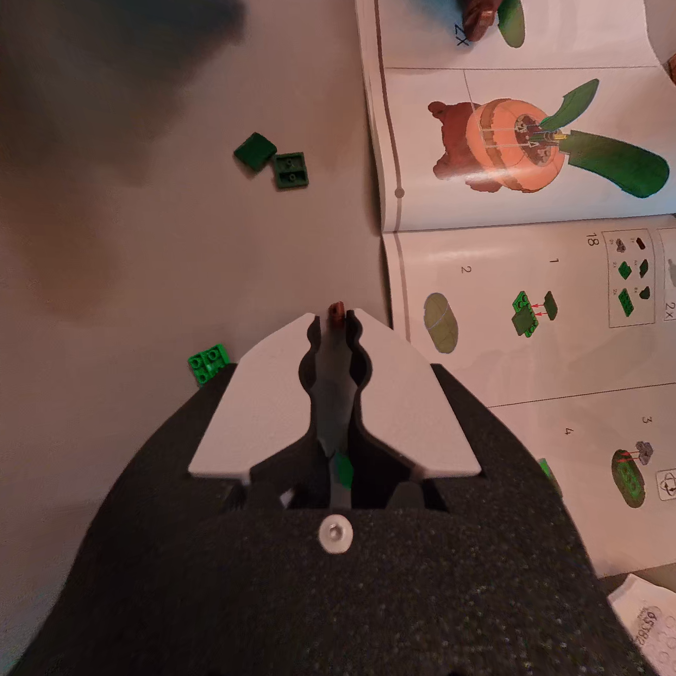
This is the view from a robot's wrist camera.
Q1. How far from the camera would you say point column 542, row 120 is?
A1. 15.3cm

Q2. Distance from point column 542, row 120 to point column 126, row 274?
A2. 23.1cm

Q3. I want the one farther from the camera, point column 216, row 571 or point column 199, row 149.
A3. Point column 199, row 149

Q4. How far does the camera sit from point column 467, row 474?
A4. 6.3cm

